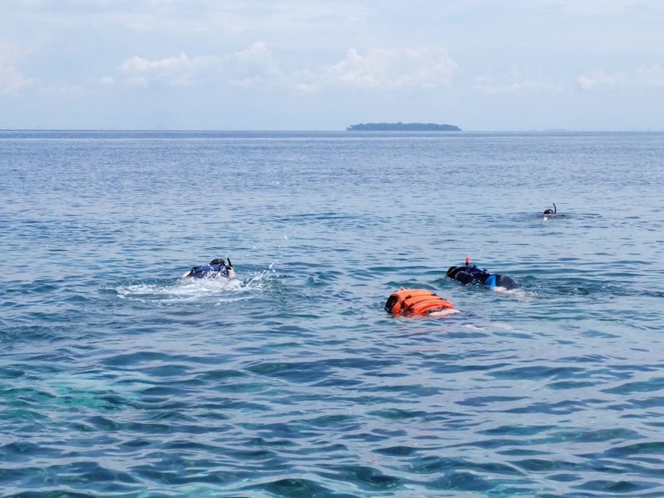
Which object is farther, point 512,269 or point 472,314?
point 512,269

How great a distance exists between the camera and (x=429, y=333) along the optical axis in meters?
18.5

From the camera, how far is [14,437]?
12532 mm

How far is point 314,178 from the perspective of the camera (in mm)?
77794

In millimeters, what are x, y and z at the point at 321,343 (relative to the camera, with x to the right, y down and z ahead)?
(-238, 2147, 18023)

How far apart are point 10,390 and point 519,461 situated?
9.22 metres

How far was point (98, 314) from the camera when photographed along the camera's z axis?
20882 millimetres

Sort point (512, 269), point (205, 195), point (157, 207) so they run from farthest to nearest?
point (205, 195) > point (157, 207) > point (512, 269)

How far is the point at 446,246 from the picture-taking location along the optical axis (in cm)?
3267

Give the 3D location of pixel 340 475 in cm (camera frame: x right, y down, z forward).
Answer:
(12, 320, 1114)

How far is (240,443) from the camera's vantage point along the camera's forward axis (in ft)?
40.2

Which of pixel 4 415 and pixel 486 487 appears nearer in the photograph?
pixel 486 487

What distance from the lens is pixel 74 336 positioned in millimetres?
18646

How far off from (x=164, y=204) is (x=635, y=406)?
40.4 metres

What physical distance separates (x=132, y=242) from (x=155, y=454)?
23017 millimetres

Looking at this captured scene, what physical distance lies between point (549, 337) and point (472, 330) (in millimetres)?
1780

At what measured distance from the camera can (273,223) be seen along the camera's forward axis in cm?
4156

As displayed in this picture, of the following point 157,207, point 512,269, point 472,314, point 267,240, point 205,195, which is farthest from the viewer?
point 205,195

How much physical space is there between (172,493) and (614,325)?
12.6m

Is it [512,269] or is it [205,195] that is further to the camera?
[205,195]

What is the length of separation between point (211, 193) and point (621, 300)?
42.0 metres

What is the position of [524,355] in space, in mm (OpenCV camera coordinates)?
(4117, 2282, 16802)

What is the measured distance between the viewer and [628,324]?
63.3ft
